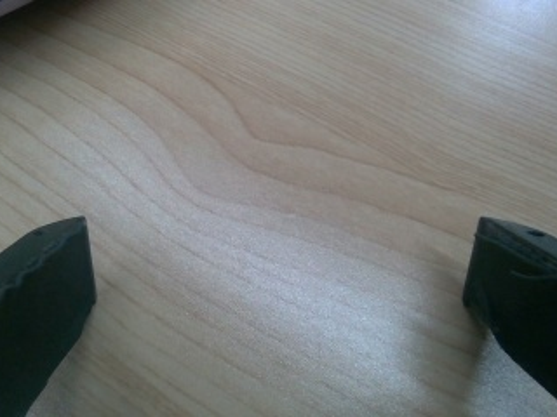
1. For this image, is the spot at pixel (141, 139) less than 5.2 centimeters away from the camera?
nope
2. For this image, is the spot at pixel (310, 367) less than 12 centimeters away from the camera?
yep
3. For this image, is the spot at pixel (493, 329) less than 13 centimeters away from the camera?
yep
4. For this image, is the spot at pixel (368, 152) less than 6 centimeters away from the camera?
nope
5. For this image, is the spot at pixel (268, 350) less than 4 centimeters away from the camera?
nope
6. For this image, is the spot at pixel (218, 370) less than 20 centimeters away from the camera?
yep
